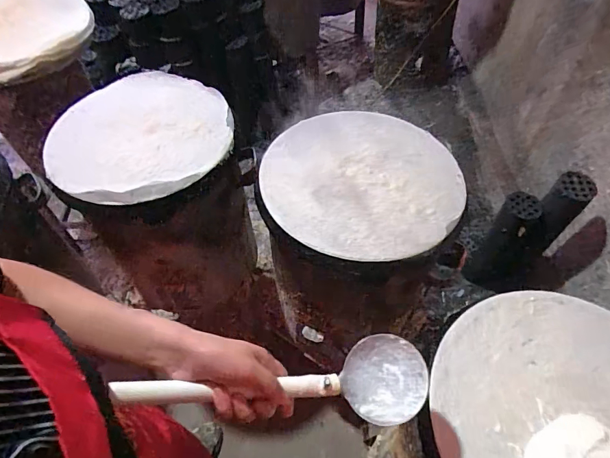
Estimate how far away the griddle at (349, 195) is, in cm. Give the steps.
Endpoints: (259, 189), (467, 189)
True span ~ 38.6 cm
Apparent span = 467 - 259 = 208 px
Focal length ~ 400 px
Distance = focal length * true span / apparent span = 400 * 38.6 / 208 = 74.2 cm
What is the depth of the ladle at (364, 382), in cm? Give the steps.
Endpoints: (108, 384), (429, 384)
True span ~ 32.6 cm
Apparent span = 429 - 108 = 321 px
Distance = focal length * true span / apparent span = 400 * 32.6 / 321 = 40.6 cm
